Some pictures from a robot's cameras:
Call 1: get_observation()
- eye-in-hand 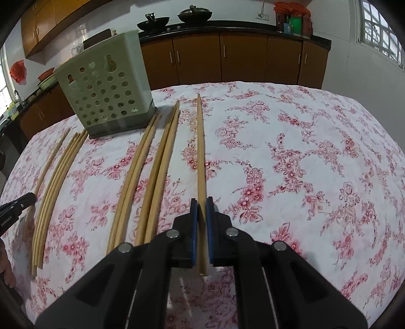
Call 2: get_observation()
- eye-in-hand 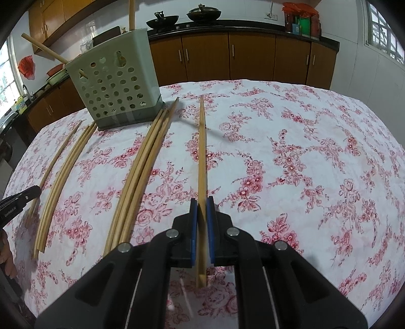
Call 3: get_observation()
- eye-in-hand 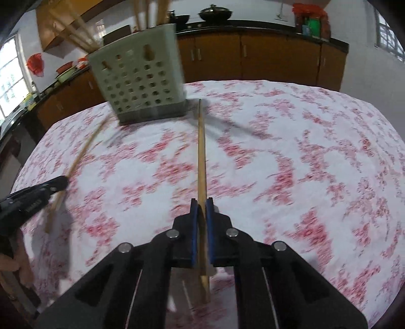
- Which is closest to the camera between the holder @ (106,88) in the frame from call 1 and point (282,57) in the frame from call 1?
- The holder @ (106,88) in the frame from call 1
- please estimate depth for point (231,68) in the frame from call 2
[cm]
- ~114.6 centimetres
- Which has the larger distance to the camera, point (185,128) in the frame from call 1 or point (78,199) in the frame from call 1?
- Point (185,128) in the frame from call 1
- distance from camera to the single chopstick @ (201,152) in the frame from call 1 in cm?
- ~17.1 centimetres
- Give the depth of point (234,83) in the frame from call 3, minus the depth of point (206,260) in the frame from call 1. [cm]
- 20.1 centimetres
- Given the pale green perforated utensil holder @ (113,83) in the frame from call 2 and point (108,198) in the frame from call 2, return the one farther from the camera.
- The pale green perforated utensil holder @ (113,83) in the frame from call 2
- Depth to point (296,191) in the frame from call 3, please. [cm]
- ~12.8 centimetres
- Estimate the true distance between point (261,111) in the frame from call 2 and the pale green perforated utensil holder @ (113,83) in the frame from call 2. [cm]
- ~22.8 centimetres
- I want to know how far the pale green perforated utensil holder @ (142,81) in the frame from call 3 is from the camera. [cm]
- ~18.7 centimetres
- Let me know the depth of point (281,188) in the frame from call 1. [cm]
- ~13.5 centimetres
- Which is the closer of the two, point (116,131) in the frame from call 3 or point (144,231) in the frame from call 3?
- Point (144,231) in the frame from call 3
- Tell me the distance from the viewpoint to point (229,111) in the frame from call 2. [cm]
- ~22.9 centimetres
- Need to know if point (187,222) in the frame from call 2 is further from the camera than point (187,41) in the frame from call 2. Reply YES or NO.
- NO
